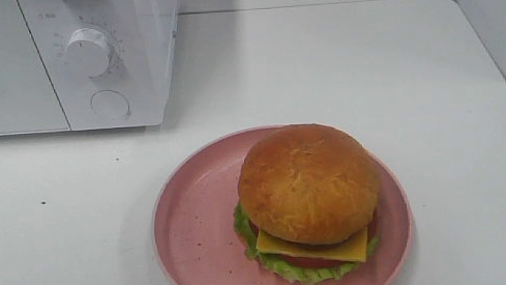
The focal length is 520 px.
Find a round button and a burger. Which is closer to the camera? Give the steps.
Round button: pixel (109, 104), depth ≈ 48.9 cm
Burger: pixel (308, 179), depth ≈ 33.8 cm
Depths: 33.8 < 48.9
Closer to the camera: burger
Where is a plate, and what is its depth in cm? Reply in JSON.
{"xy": [203, 260], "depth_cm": 41.7}
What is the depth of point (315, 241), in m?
0.348
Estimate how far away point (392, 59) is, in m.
0.600
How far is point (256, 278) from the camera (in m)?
0.403
